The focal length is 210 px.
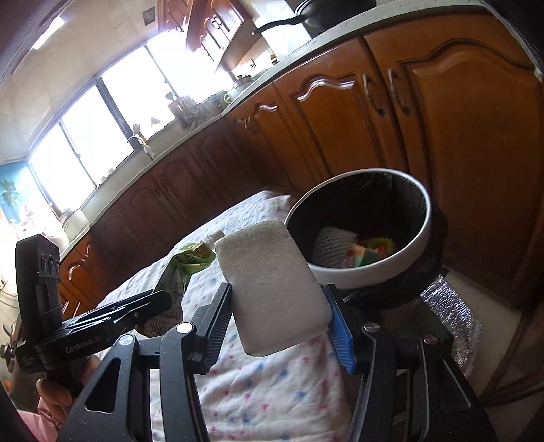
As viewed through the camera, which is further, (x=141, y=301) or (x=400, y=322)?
(x=400, y=322)

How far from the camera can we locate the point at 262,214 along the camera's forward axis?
39.7cm

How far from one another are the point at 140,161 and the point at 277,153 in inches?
58.11

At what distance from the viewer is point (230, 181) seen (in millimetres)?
1608

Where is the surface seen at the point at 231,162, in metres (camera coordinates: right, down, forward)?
(-0.348, -0.556, 1.552)

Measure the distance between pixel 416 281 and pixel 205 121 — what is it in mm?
1989

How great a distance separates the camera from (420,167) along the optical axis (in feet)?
1.343

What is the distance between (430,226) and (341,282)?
0.113m

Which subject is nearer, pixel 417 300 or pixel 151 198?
pixel 417 300

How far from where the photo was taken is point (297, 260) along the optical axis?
0.373 feet

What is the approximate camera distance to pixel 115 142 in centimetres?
156.4

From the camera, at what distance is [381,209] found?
31.5 cm

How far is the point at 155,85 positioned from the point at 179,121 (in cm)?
65.7

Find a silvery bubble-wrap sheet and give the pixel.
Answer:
[449, 316]

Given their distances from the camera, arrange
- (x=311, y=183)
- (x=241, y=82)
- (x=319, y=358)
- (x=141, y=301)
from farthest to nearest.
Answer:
(x=241, y=82), (x=311, y=183), (x=319, y=358), (x=141, y=301)

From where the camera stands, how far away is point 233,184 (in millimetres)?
1626

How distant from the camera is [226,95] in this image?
59.52 inches

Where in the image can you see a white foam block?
[272, 289]

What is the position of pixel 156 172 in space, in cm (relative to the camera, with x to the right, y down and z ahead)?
(-89.6, -45.4, 133.6)
